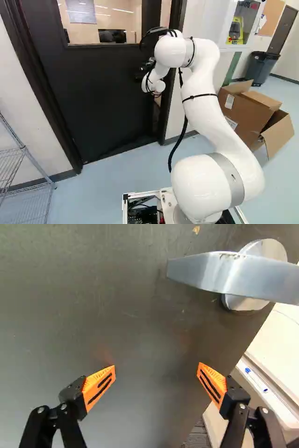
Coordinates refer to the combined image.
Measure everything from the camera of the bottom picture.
<question>depth of the surface at (256, 361) relative to the surface at (111, 371), how much more
(Unit: cm) Digits only.</question>
<answer>32.6</answer>
<question>distance camera the surface at (79, 442)
(Unit: cm) Digits only.</question>
<answer>7.7</answer>
<question>Could you work out the distance between the surface at (270, 345) and the surface at (79, 442) in cm? Digits only.</question>
<answer>66.1</answer>
<question>If I'm looking through this camera, how far away is the surface at (240, 434) in cm? Digits only.</question>
<answer>8.1</answer>
<question>How far does the surface at (270, 345) lie from the point of view of this shot in cm? Digits only.</question>
<answer>45.4</answer>
<question>How far is the surface at (278, 385) from where the picture was taken in cm? Digits only.</question>
<answer>40.2</answer>
